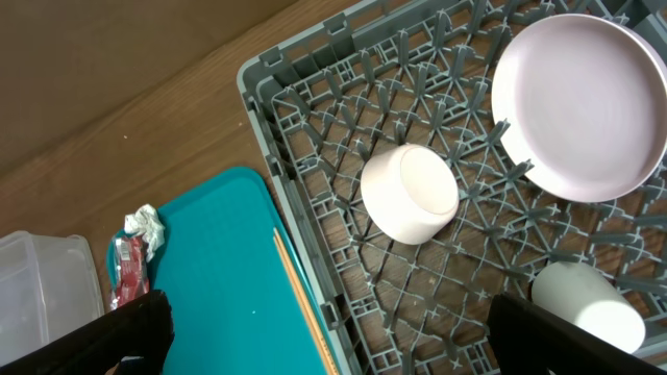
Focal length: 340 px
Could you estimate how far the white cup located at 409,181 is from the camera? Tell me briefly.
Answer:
Depth: 14 inches.
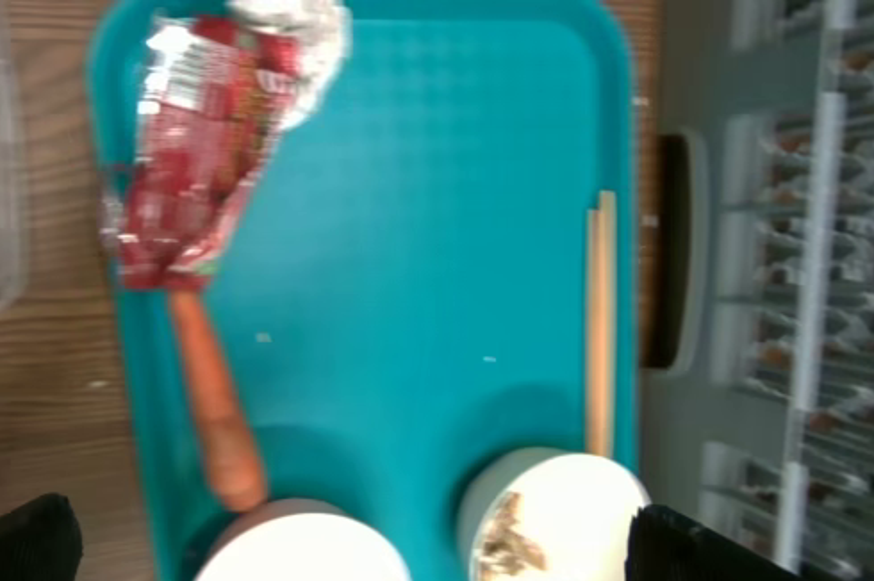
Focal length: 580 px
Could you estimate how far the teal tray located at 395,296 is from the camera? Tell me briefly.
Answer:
Depth: 13 inches.
